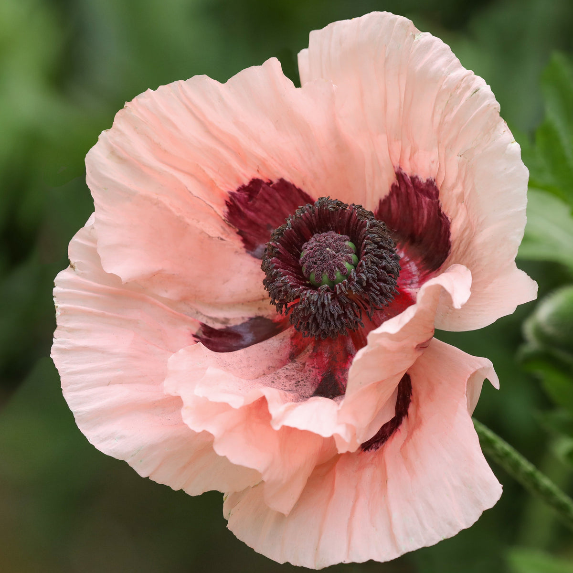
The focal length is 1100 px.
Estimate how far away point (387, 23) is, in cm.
25.2
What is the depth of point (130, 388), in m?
0.264
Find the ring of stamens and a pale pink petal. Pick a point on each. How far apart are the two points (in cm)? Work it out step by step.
Ring of stamens: pixel (320, 267), depth ≈ 27.4 cm
Pale pink petal: pixel (431, 145), depth ≈ 25.7 cm
Gap in the image plane ≈ 3.8 cm
Depth gap = 27.4 - 25.7 = 1.7 cm
Straight-line distance = sqrt(gap in the image plane^2 + depth gap^2) = sqrt(3.8^2 + 1.7^2) = 4.2 cm
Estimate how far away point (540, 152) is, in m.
0.320
